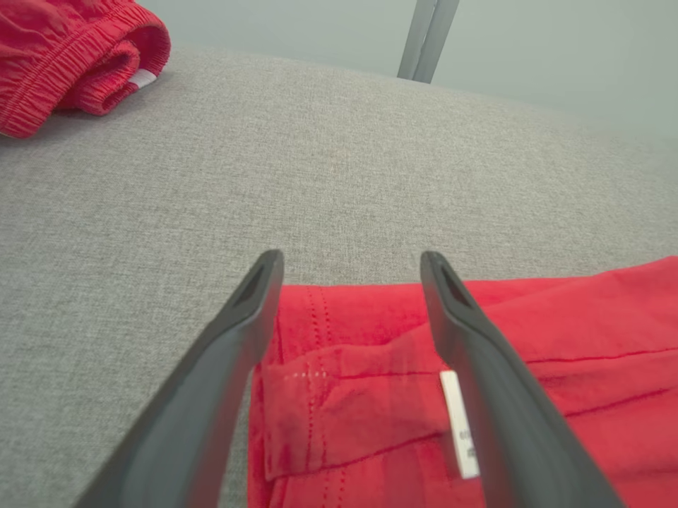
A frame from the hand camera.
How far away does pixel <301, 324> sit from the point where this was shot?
Approx. 13 cm

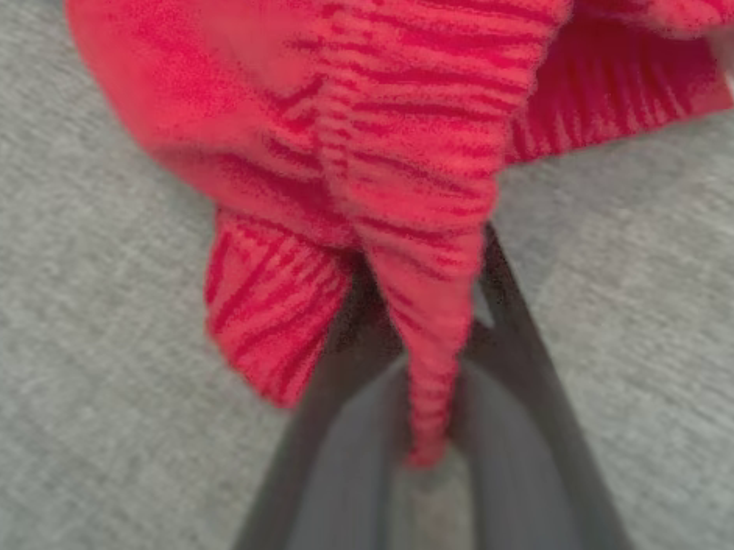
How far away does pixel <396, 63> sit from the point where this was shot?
Approx. 7 cm

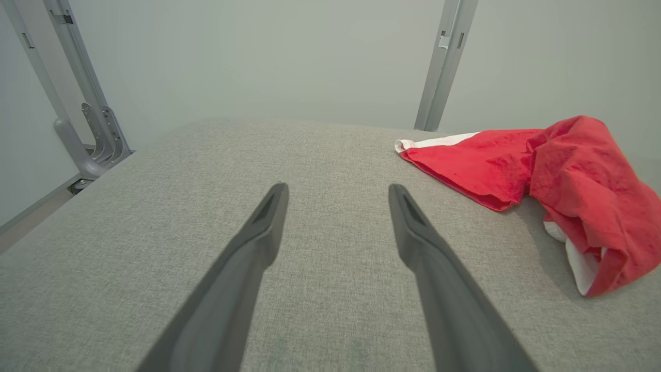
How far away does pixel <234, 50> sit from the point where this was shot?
Approx. 67 cm

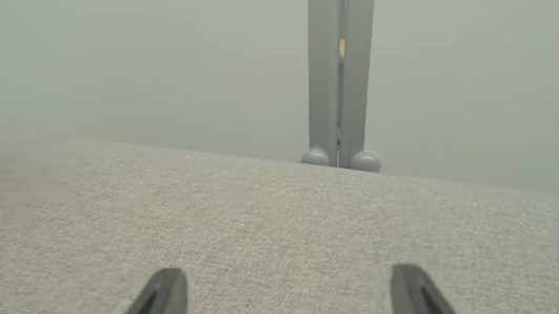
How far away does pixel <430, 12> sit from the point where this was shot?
Approx. 60 cm

